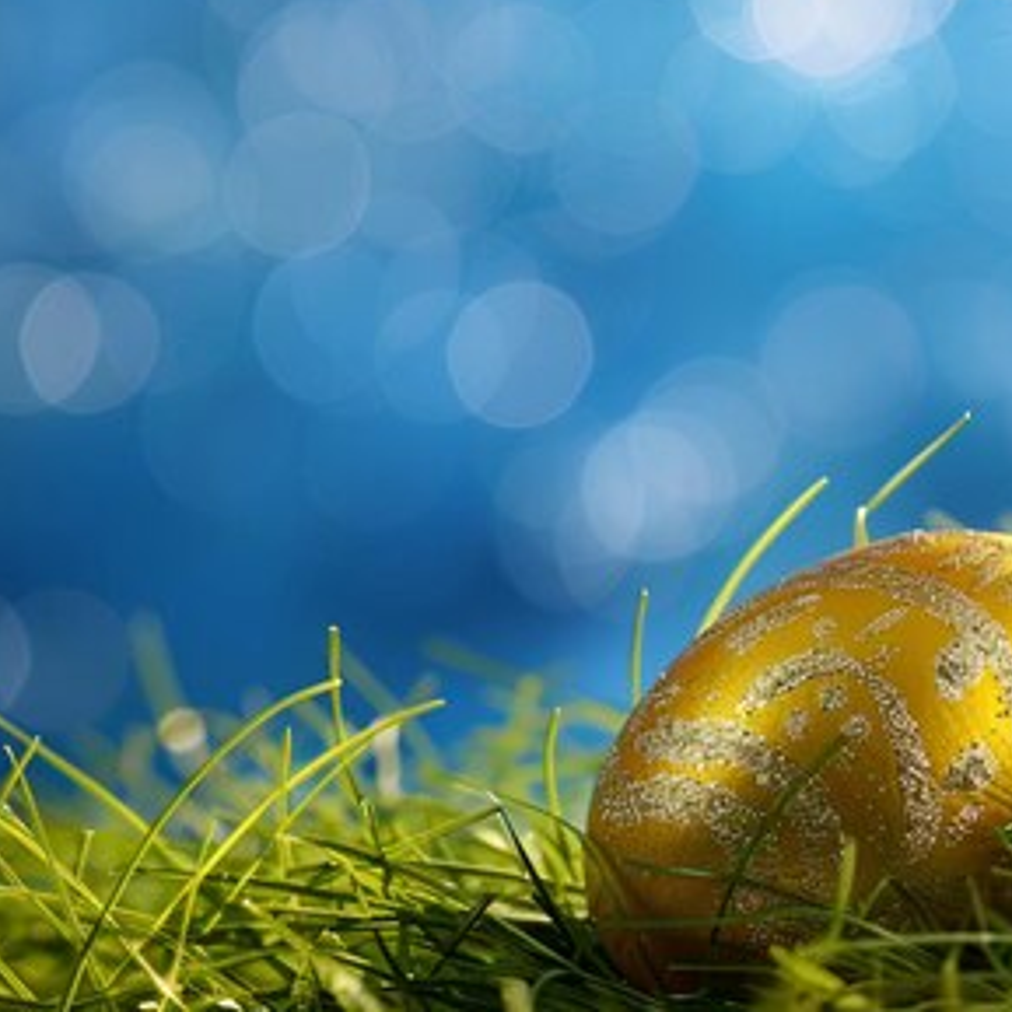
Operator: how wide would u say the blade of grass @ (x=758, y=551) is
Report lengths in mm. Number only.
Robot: 2
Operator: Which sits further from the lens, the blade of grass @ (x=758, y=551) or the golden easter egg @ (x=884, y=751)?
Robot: blade of grass
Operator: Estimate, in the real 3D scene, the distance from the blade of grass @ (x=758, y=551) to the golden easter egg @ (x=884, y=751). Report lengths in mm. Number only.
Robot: 64
